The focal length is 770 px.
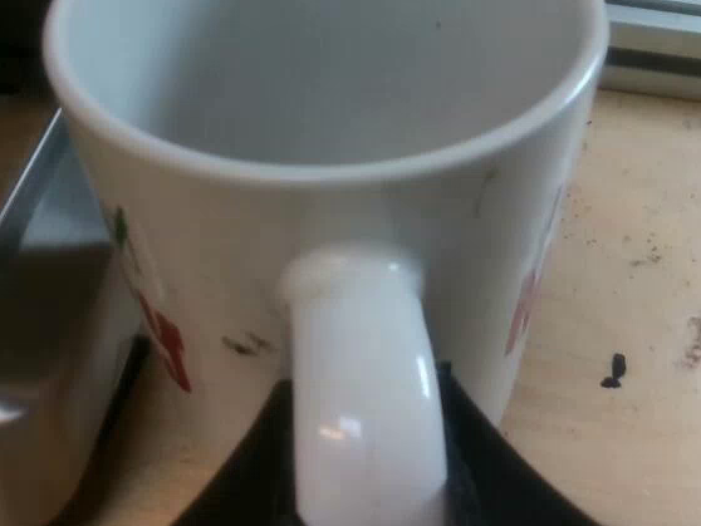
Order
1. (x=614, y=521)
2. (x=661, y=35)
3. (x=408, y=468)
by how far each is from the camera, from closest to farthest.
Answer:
(x=408, y=468), (x=614, y=521), (x=661, y=35)

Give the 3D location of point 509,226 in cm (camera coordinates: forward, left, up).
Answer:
(11.7, -2.4, 0.6)

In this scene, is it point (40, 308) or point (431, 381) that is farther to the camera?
point (40, 308)

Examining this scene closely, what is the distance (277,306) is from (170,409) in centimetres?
11.2

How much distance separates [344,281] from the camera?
0.100 m

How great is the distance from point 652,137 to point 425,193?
22.3 cm

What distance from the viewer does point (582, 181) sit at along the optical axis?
0.276 m

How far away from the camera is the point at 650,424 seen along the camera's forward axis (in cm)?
21.6

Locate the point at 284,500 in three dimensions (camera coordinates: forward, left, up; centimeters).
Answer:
(7.8, 0.7, -2.4)

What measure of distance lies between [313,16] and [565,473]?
0.436 ft

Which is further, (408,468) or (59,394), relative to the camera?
(59,394)

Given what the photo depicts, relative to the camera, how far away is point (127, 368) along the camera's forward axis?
0.709 ft

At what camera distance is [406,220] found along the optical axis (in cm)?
10.3

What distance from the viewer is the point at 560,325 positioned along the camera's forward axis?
23.5 cm

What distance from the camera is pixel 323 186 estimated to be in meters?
0.096

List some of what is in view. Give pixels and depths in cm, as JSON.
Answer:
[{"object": "mug", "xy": [315, 144], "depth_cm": 18.1}, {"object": "counter", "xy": [655, 334], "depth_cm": 23.5}, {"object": "tray", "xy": [14, 334], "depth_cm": 15.8}]

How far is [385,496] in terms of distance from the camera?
0.081m

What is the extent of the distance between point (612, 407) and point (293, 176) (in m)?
0.156
